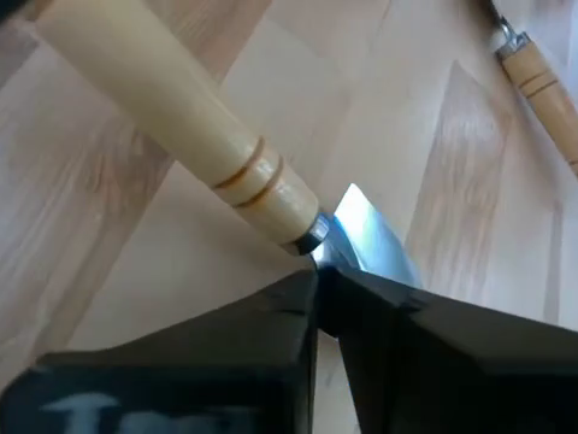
distance to point 549,252 minus distance to point 414,320:
13 centimetres.
d(point 520,103, point 482,254):
10 centimetres.
estimated depth of point 482,254:
17 centimetres.
point 3,157-point 520,103 closer to camera:
Point 3,157.
